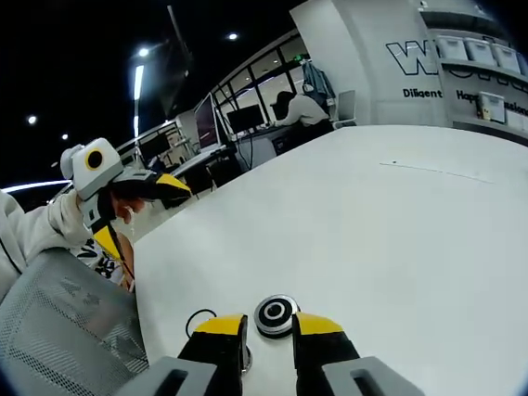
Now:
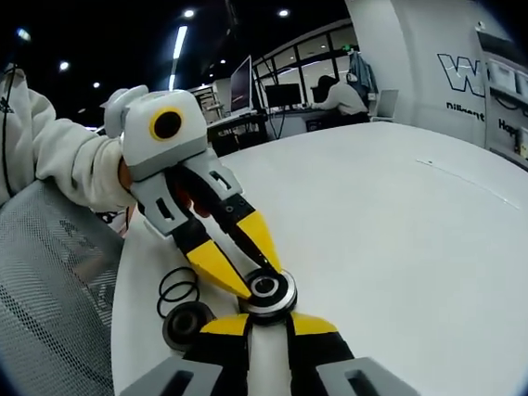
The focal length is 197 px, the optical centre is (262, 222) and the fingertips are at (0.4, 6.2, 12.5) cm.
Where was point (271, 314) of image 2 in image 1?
[280, 332]
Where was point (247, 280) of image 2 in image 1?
[260, 308]
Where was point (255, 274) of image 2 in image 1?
[266, 301]
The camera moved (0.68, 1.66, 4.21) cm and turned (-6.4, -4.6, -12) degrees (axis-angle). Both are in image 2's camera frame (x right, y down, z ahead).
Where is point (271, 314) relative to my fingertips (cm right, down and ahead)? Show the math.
Same point in image 1: (280, 332)
Lens distortion: too large to triangulate
Depth: about 11.6 cm
Right of the camera: about 0.6 cm
Down from the camera: about 5.9 cm
From the fingertips = (right, down, depth) - fingertips = (0.6, 5.9, 11.6) - (0.4, 6.2, 12.5) = (0.2, -0.3, -0.9) cm
If I closed now, would that point be between the fingertips? yes
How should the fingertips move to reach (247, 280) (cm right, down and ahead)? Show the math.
Same point in image 1: (260, 308)
Lens distortion: too large to triangulate
Depth: about 13.4 cm
Right of the camera: about -1.0 cm
Down from the camera: about 4.1 cm
From the fingertips = (right, down, depth) - fingertips = (-1.0, 4.1, 13.4) - (0.4, 6.2, 12.5) = (-1.4, -2.1, 0.9) cm
If I closed now, would that point be between the fingertips? no
